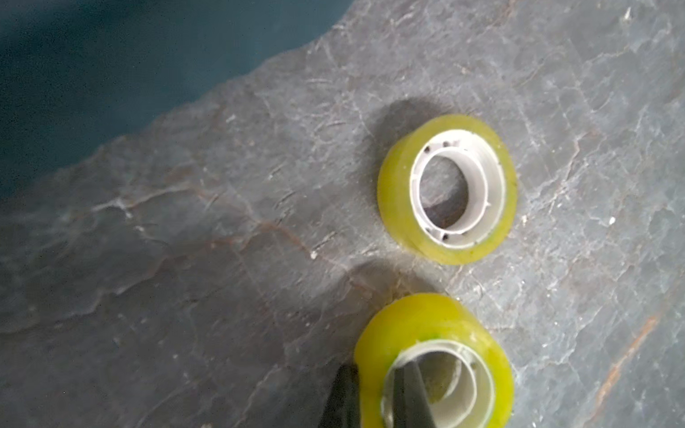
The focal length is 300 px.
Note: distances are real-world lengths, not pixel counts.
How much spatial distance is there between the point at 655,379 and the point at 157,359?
0.723 ft

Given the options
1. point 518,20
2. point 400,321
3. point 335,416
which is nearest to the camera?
point 335,416

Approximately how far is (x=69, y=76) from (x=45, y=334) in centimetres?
6.2

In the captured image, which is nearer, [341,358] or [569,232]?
[341,358]

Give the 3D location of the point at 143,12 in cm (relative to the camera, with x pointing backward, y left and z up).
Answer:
(-8.6, 5.3, 5.1)

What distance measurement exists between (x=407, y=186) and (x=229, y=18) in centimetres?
6.9

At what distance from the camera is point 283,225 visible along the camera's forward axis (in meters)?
0.098

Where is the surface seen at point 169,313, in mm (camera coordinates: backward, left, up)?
(-92, 49, -27)

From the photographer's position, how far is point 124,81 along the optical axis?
0.279 ft

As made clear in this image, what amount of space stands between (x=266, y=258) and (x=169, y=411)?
0.158 ft

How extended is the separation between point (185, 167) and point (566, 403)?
0.175m

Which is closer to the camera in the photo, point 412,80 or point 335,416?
point 335,416

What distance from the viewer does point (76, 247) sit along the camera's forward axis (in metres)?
0.087

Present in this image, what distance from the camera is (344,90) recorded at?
4.02 inches

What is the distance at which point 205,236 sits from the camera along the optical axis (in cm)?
9.4

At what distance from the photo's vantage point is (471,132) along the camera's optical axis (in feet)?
0.307

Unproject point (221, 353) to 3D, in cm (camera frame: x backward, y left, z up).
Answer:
(-9.5, 3.6, -3.9)

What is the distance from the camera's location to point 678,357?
0.140 meters

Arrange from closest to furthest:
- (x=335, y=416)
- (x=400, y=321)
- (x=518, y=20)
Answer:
1. (x=335, y=416)
2. (x=400, y=321)
3. (x=518, y=20)

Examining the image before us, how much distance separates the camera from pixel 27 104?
0.266ft

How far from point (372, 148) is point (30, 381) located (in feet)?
0.364

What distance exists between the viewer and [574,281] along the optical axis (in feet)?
0.410
